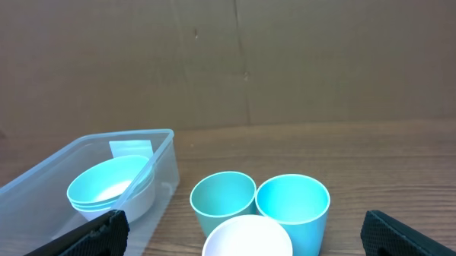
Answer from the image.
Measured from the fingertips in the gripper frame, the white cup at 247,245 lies 0.2 inches to the right, 4.5 inches down and 3.5 inches forward.
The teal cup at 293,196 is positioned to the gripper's right.
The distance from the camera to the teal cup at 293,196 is 11.6 inches.
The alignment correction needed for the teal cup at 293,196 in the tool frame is 2.4 inches to the right and 4.7 inches down.
